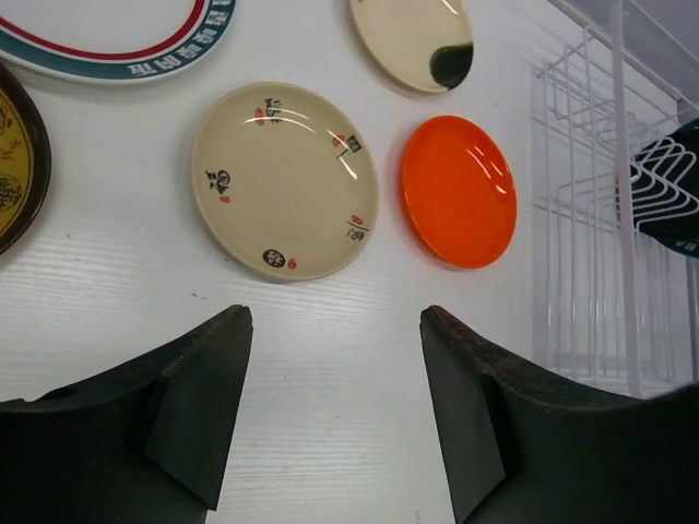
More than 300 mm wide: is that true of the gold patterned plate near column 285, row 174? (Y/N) N
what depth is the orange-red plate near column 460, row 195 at around 41.9 cm
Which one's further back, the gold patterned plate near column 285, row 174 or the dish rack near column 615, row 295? the dish rack
